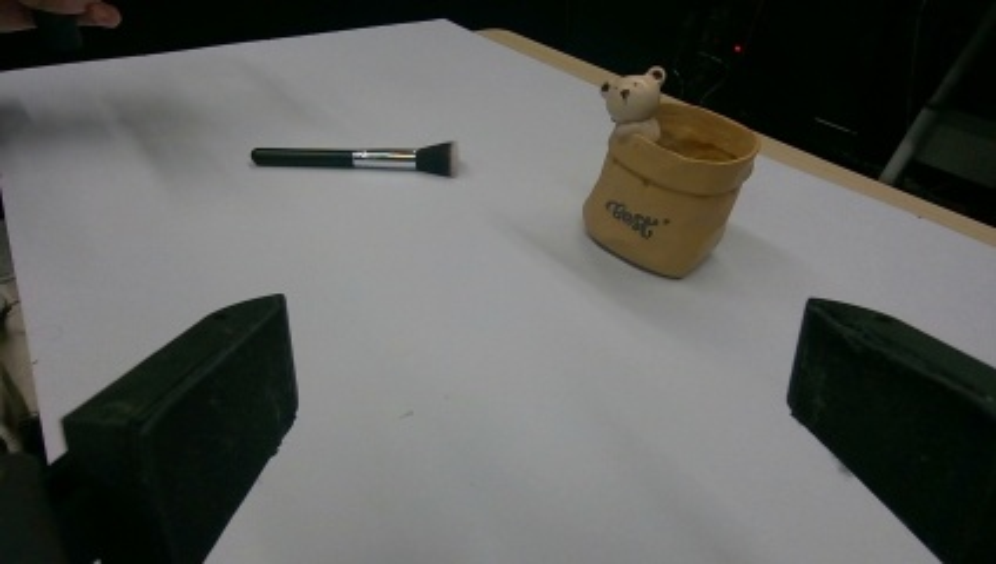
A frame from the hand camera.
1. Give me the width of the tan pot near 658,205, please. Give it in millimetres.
Close to 72 millimetres.
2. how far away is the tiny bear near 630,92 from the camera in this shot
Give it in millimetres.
It's about 258 millimetres away.
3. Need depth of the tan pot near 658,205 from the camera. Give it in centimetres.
Its depth is about 27.3 centimetres.
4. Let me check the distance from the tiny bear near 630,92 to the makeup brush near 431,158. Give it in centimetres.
Straight line: 16.1 centimetres.
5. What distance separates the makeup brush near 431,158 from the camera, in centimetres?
I'd say 37.0 centimetres.
